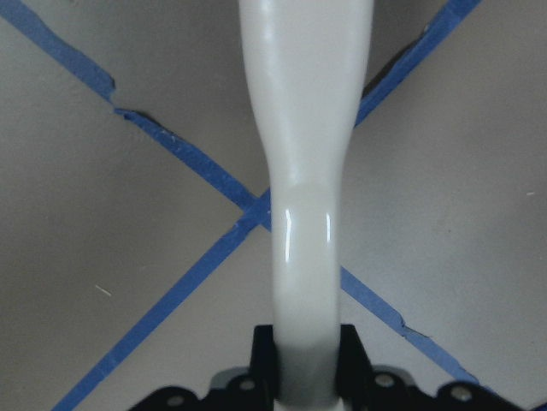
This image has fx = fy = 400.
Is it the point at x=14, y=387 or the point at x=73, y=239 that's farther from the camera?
the point at x=14, y=387

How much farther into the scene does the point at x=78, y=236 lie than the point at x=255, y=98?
75 millimetres

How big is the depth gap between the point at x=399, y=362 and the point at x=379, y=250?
33 millimetres

